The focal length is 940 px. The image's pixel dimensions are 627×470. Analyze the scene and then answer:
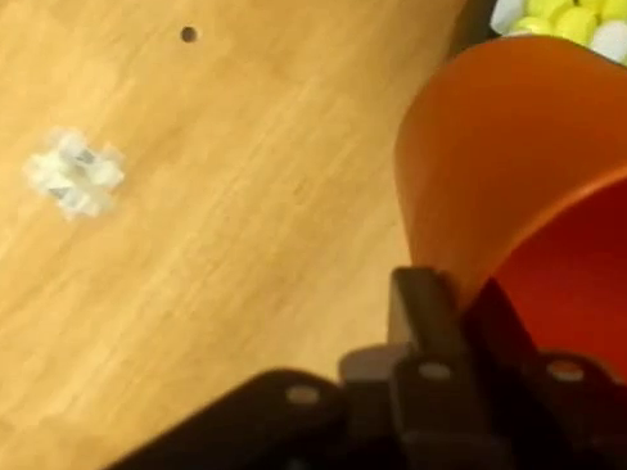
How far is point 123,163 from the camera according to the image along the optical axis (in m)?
0.524

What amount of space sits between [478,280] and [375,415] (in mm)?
37

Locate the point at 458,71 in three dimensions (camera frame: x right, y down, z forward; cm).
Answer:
(3.3, -3.8, 21.8)

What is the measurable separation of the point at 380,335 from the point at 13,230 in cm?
24.0

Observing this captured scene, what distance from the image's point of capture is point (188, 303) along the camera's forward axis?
562 mm

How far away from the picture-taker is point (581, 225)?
238mm

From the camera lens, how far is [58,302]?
536 millimetres

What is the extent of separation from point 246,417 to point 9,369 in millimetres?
459

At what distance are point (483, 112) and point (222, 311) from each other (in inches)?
15.63

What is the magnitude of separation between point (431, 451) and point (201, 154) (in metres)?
0.446

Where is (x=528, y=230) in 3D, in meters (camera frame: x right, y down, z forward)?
(0.033, -0.001, 0.148)

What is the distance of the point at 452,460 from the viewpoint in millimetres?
102

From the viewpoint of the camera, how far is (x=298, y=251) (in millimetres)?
574

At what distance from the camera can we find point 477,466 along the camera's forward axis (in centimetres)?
10.1

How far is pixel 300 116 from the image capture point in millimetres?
549

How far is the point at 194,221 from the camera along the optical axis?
1.795 ft

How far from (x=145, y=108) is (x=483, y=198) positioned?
0.381 meters

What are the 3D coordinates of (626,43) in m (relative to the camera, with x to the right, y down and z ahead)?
(0.191, -0.118, 0.587)
